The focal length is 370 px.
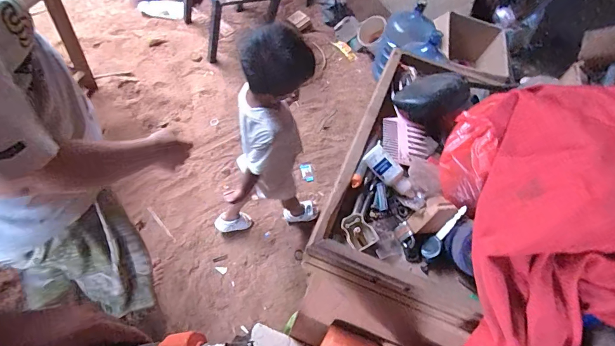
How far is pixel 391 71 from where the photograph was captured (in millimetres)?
622

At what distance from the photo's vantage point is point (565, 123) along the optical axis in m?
0.359

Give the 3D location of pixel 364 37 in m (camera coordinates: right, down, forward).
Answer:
(0.337, -0.807, 2.201)

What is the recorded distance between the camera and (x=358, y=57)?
7.271 ft

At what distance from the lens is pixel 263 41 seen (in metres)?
0.867

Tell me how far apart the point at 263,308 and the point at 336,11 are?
1.735m

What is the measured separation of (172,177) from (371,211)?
133.1 cm

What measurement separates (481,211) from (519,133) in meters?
0.093

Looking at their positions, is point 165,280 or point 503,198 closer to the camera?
point 503,198

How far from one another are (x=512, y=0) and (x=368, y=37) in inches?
29.95

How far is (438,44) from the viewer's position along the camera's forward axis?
5.324 ft

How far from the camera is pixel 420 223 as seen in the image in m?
0.463

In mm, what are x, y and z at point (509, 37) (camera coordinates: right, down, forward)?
(1145, -771, 2104)

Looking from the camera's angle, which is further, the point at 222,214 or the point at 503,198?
the point at 222,214

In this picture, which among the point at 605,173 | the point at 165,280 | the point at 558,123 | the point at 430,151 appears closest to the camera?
the point at 605,173

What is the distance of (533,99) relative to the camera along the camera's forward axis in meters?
0.392

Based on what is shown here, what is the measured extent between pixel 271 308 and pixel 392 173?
1.049 meters

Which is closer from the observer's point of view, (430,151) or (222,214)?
(430,151)

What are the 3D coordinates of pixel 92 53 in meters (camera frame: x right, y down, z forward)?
(-1.118, -0.621, 1.928)

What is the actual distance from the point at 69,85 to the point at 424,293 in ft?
2.317

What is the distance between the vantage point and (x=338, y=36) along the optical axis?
7.431 ft

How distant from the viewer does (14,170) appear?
45.6cm

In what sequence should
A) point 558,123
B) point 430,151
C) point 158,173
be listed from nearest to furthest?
1. point 558,123
2. point 430,151
3. point 158,173
